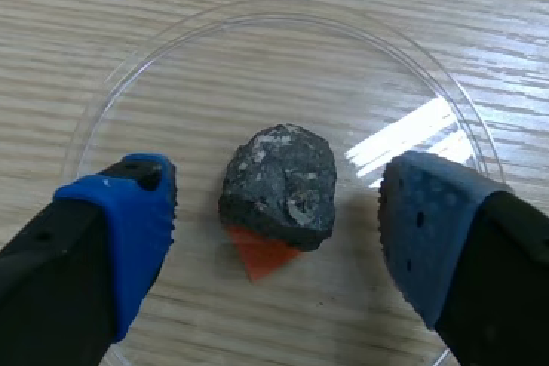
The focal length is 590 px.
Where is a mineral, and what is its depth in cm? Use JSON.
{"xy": [279, 187], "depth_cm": 11.2}
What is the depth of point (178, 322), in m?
0.126
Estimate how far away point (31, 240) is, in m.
0.095
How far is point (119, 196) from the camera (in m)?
0.110
